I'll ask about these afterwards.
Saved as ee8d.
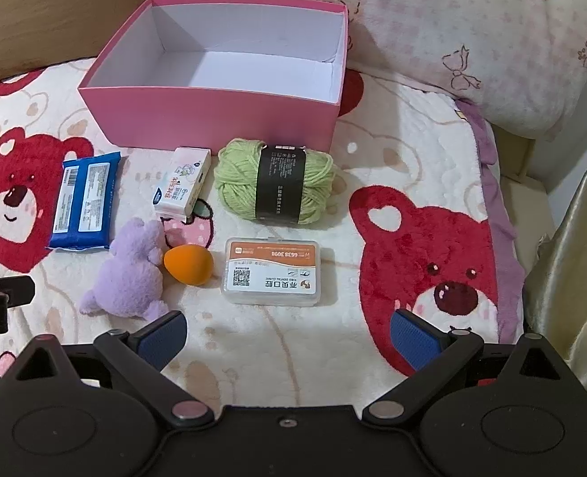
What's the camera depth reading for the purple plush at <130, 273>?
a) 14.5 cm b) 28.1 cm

b

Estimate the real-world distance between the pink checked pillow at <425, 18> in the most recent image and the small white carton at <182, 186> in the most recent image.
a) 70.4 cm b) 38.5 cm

b

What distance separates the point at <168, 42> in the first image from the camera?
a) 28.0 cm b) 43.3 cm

b

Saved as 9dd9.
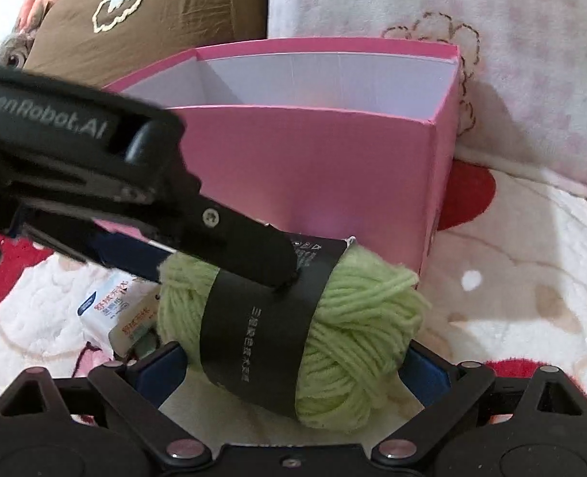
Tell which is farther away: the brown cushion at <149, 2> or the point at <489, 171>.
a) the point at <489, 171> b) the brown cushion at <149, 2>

b

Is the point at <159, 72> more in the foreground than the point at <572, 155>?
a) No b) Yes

a

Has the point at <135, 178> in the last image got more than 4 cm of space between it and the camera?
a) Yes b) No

a

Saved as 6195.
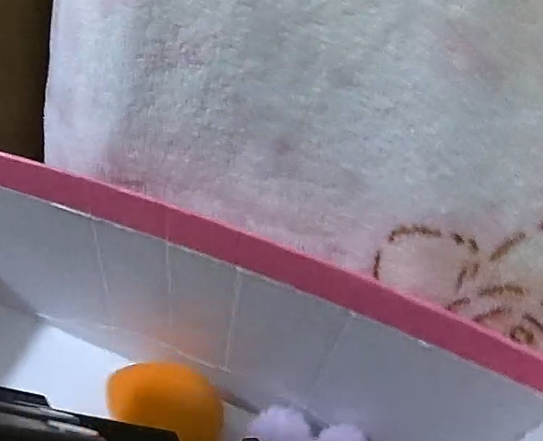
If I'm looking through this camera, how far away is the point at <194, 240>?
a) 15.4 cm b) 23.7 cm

a

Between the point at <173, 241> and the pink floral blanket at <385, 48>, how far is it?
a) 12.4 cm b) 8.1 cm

b

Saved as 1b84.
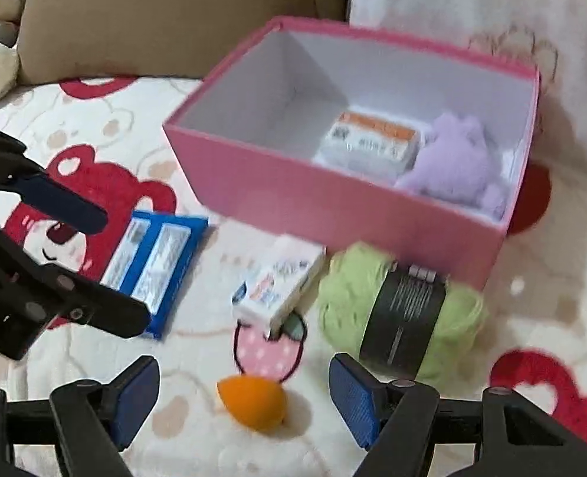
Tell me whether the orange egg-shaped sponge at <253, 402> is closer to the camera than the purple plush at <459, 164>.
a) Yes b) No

a

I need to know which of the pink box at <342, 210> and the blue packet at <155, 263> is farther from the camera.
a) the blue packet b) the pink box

a

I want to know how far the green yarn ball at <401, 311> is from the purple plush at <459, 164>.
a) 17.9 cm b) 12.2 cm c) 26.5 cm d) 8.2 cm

a

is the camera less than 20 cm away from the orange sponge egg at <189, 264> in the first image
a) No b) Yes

a

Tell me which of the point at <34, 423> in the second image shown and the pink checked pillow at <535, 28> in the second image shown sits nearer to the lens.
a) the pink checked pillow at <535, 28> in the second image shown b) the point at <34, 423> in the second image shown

b

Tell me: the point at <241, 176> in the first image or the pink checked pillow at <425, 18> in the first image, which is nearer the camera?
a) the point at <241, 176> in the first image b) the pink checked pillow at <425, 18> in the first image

a

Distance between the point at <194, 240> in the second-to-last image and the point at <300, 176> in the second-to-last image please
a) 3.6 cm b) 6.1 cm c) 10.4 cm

a

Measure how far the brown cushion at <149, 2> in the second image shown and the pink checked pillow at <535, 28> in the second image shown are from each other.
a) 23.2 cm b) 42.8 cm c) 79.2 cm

b

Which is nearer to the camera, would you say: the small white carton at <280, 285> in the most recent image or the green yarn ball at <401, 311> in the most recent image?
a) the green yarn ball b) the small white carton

a

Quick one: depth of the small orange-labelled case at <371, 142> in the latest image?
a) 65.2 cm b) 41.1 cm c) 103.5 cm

b

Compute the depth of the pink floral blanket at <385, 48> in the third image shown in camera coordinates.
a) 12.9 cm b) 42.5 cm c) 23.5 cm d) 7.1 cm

a

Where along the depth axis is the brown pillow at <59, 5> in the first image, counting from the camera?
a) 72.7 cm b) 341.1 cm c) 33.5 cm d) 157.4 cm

c

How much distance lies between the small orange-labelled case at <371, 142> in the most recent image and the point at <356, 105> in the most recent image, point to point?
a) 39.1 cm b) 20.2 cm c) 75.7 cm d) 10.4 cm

d

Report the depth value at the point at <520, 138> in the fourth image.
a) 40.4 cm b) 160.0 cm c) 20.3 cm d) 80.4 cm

a

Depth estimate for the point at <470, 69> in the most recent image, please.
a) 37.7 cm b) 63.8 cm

a

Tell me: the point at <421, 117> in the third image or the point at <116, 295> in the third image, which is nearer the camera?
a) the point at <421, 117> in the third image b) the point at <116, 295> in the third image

a

